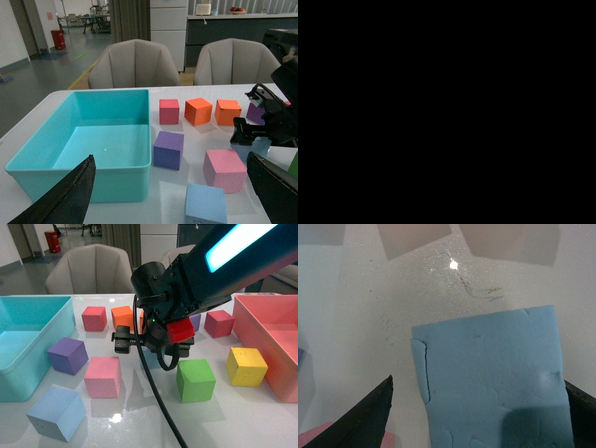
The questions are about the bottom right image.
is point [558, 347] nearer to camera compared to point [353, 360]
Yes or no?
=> Yes.
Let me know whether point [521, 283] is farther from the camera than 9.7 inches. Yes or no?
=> No.
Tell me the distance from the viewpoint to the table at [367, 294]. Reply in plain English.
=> Approximately 6.5 inches.
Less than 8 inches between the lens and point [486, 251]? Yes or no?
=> Yes.
